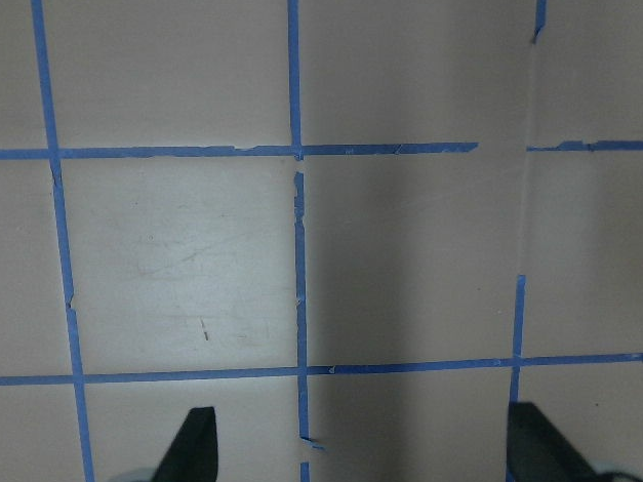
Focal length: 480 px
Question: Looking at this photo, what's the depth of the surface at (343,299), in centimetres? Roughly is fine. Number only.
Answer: 51

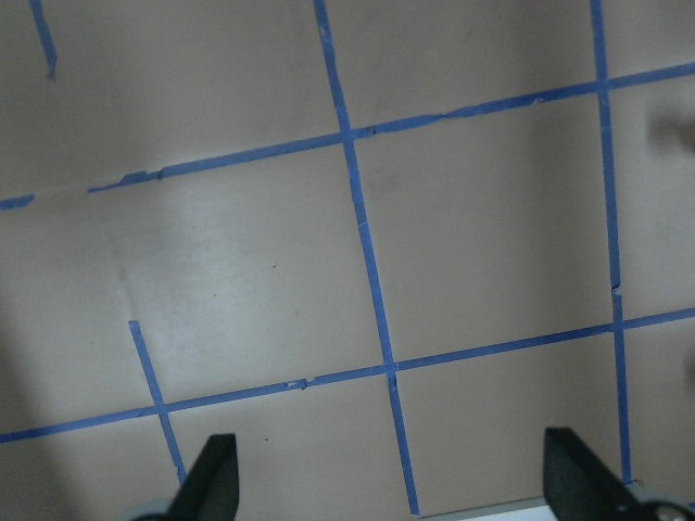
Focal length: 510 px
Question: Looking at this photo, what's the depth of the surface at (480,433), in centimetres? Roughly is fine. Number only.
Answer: 55

